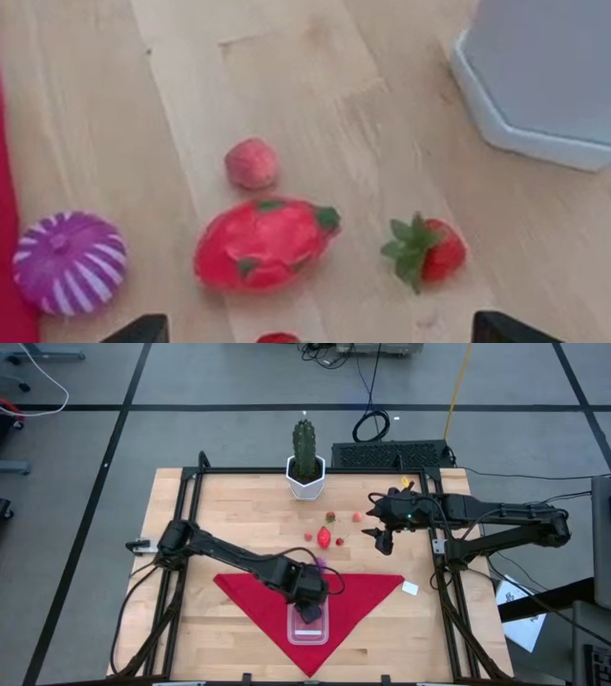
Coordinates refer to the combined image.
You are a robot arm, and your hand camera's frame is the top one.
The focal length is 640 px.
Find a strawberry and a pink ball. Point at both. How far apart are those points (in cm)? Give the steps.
Strawberry: at (425, 247), depth ≈ 32.9 cm
Pink ball: at (252, 164), depth ≈ 35.7 cm
Difference across the image ≈ 9.9 cm
Depth difference = 35.7 - 32.9 = 2.8 cm
Total distance = sqrt(difference across the image^2 + depth difference^2) = sqrt(9.9^2 + 2.8^2) = 10.3 cm
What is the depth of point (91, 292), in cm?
31.4
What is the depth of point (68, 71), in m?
0.410
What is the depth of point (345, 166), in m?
0.382
